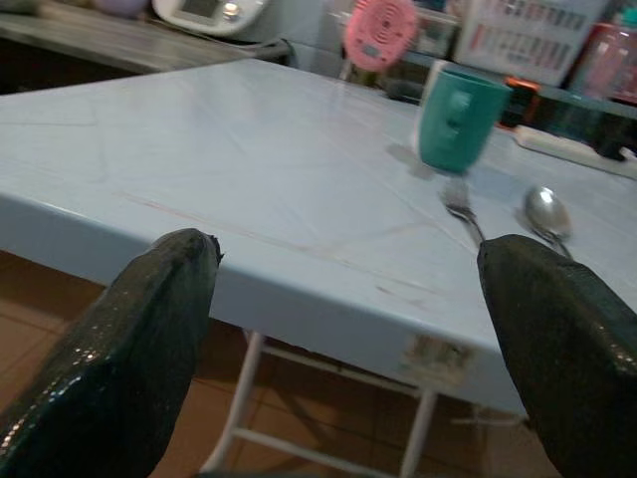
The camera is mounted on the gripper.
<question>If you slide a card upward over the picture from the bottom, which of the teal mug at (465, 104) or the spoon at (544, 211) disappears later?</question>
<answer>The teal mug</answer>
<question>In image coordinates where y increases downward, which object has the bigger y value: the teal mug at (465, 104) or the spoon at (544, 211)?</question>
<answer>The spoon</answer>
